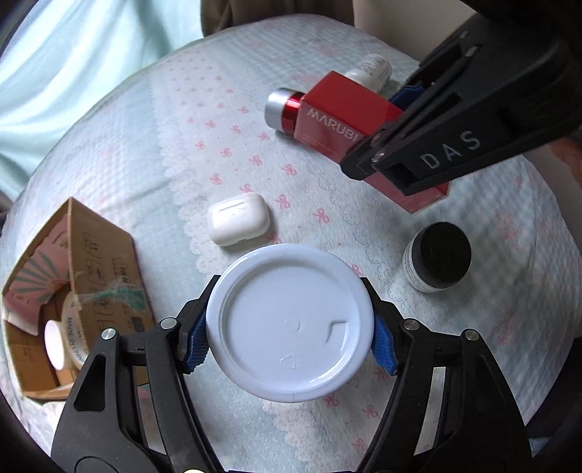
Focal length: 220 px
Query: Is the round white-lidded plastic tub at [291, 321] out past 5 in from the camera?
Result: No.
Query: Verify: the spot at [181, 169] has smaller depth from the camera than the spot at [108, 310].
Result: No.
Query: From this vantage point, how far off is the white earbud charging case at [240, 219]?
Result: Its depth is about 7.1 in.
Query: Can you tell me whether the black lid at [437, 253] or the spot at [160, 393] is closer to the camera?
Result: The spot at [160, 393] is in front.
